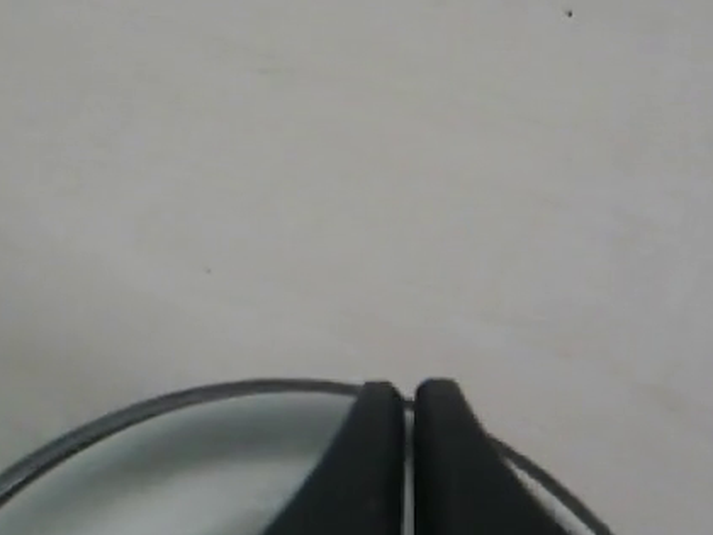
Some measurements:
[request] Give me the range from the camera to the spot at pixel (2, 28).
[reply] 29.6 cm.
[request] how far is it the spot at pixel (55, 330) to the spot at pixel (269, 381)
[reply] 6.2 cm.
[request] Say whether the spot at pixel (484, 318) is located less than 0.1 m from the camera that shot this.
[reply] No.
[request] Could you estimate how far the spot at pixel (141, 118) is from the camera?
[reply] 27.1 cm.
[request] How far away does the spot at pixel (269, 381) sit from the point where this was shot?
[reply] 22.6 cm.
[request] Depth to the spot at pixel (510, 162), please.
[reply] 24.7 cm.
